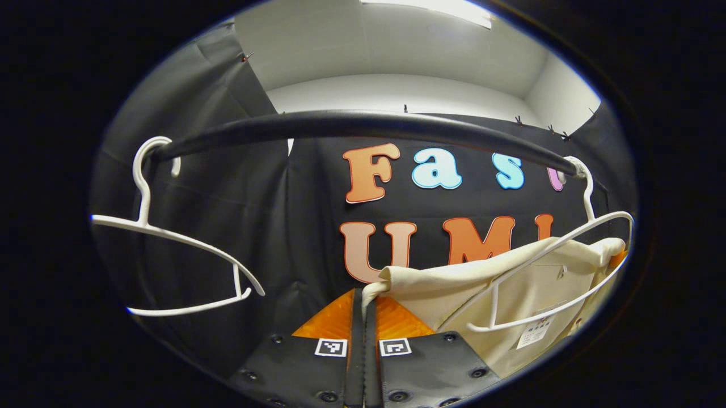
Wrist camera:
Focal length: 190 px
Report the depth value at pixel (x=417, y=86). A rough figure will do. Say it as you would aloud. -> One hundred sixty-two centimetres
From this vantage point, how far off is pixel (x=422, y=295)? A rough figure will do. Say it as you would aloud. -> Thirteen centimetres
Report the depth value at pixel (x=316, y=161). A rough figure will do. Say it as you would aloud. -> Ninety-one centimetres
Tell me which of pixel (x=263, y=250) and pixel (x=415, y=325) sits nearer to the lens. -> Pixel (x=415, y=325)
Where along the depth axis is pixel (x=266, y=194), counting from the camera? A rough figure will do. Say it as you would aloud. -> Seventy-two centimetres
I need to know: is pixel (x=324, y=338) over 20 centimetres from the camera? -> Nope
